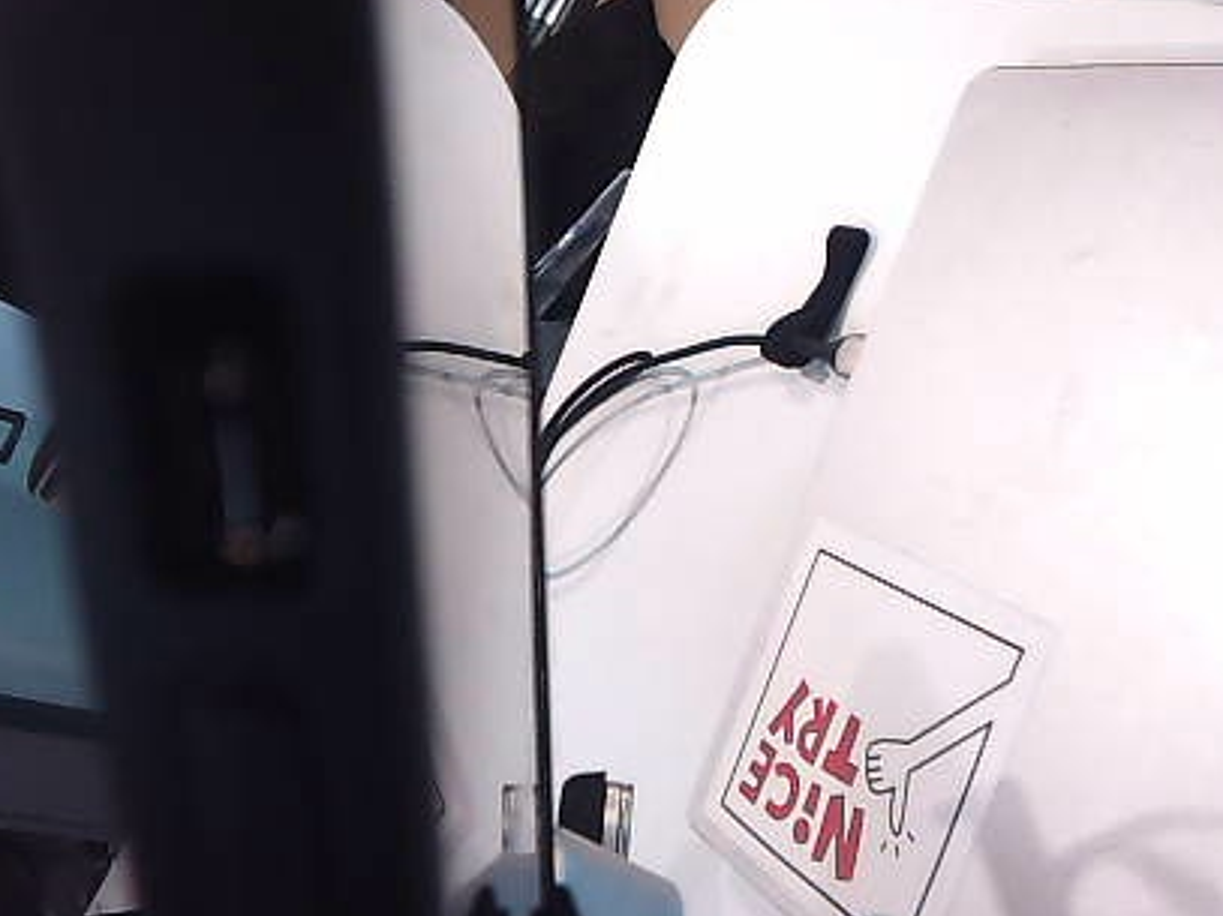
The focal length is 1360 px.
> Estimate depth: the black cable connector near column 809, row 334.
42.4 cm
